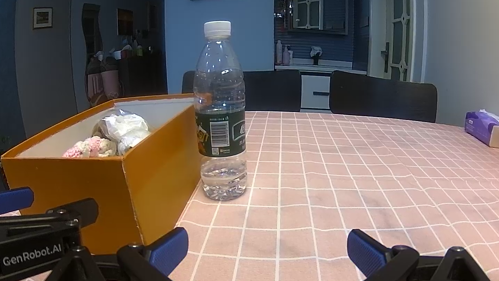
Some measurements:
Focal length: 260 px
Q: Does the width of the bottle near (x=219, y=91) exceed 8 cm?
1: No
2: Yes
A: 1: No
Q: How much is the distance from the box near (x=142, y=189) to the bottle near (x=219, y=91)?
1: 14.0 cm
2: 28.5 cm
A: 1: 14.0 cm
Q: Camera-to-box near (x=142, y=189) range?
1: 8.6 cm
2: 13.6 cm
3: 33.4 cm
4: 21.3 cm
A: 4: 21.3 cm
